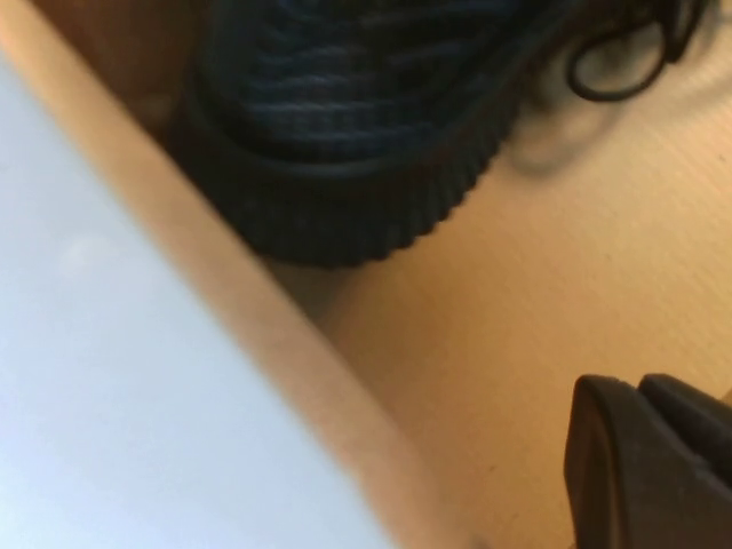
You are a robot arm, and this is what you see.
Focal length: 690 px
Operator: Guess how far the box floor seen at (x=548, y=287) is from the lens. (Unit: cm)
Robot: 24
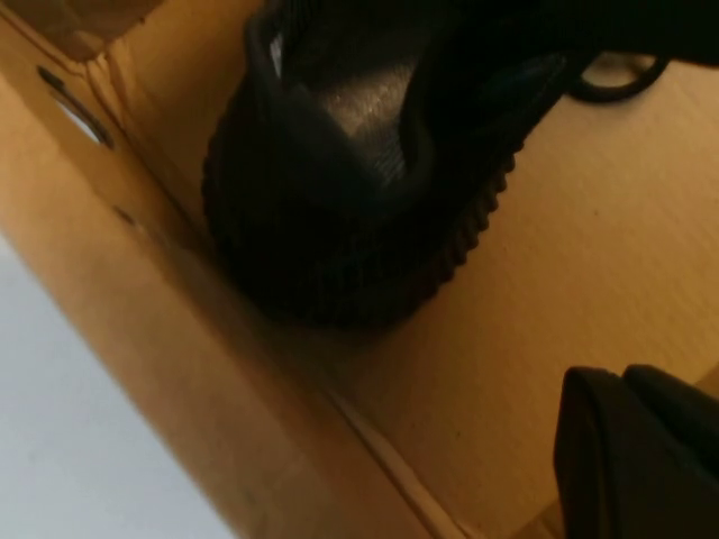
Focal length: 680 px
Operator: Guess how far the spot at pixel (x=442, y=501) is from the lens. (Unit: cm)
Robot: 21
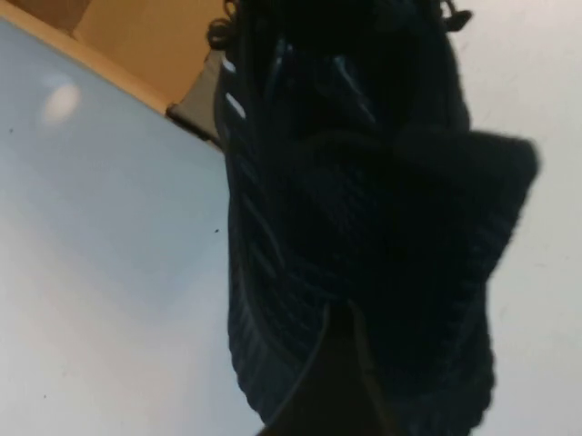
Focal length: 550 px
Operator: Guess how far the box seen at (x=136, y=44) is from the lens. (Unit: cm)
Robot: 48
